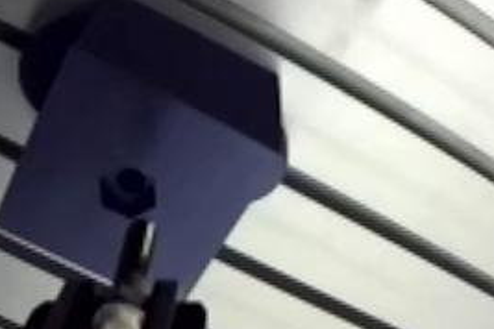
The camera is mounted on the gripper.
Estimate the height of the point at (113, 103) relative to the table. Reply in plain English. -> Its height is 2.8 inches.
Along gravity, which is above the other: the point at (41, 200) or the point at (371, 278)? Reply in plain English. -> It's the point at (41, 200).
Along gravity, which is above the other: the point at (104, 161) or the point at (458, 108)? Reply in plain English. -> It's the point at (104, 161).
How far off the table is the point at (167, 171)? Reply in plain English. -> Its height is 2.8 inches.
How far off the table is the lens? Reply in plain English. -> It's 10.6 inches up.
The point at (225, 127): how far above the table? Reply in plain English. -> It's 2.8 inches up.
